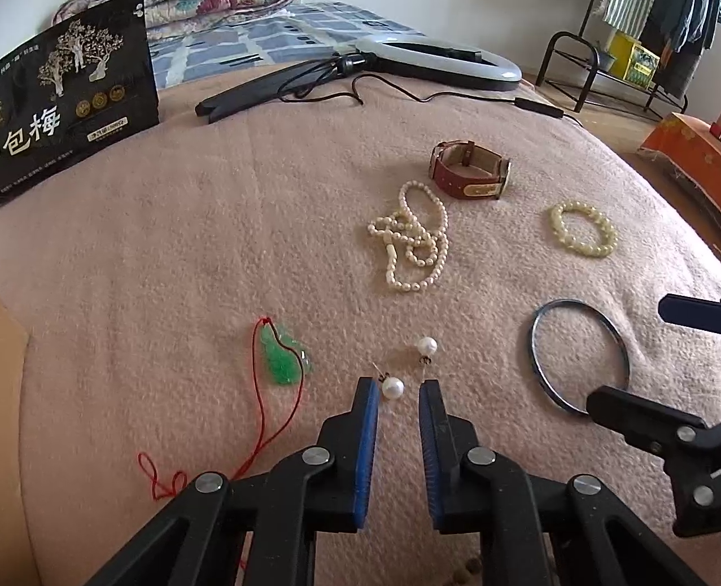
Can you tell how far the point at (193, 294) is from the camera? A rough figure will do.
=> The camera is 16 centimetres from the point at (193, 294).
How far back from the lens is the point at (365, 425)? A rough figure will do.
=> 9 centimetres or so.
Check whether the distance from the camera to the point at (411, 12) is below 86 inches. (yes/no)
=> Yes.
